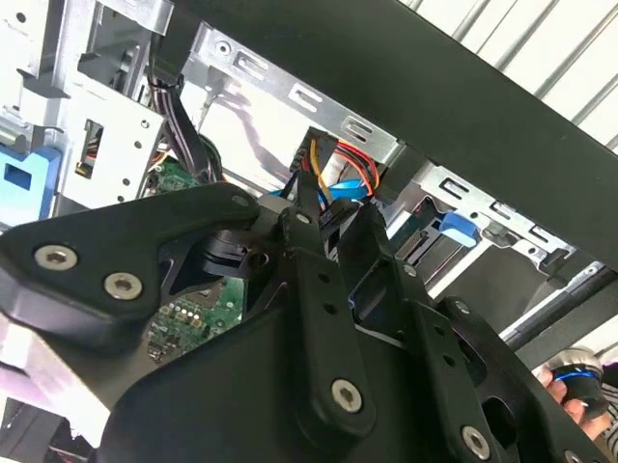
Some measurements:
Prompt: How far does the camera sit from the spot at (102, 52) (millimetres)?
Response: Maybe 149 millimeters.

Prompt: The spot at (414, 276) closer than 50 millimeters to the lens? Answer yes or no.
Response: No.

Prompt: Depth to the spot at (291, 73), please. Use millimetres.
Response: Depth: 131 millimeters.

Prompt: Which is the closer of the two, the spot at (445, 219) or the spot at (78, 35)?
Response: The spot at (78, 35) is closest.

